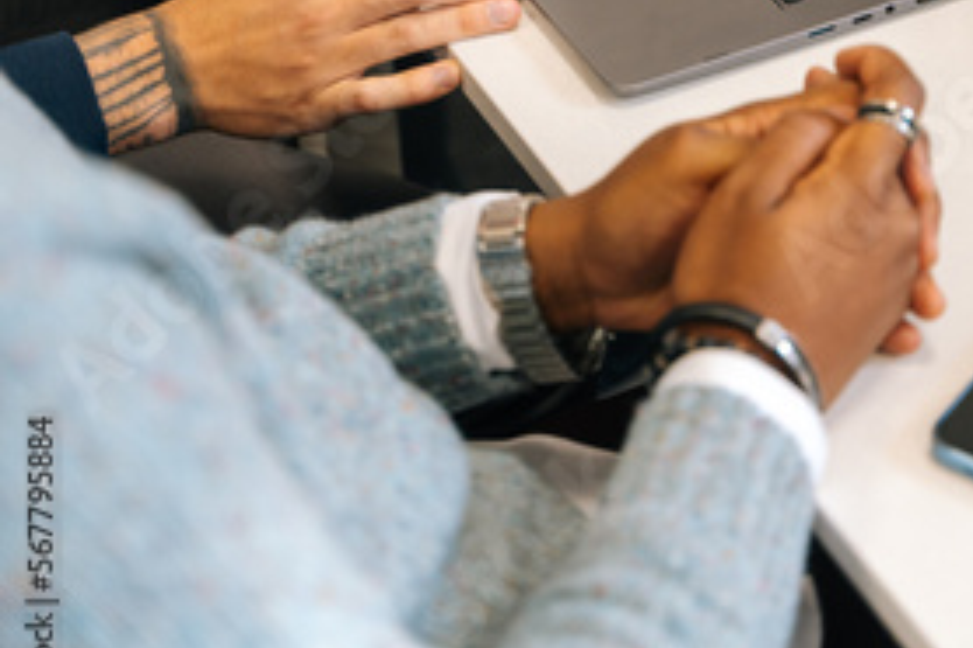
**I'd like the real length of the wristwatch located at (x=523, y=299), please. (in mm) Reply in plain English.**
It's 75 mm long.

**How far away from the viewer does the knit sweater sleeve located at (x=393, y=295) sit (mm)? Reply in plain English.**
About 1191 mm from the camera.

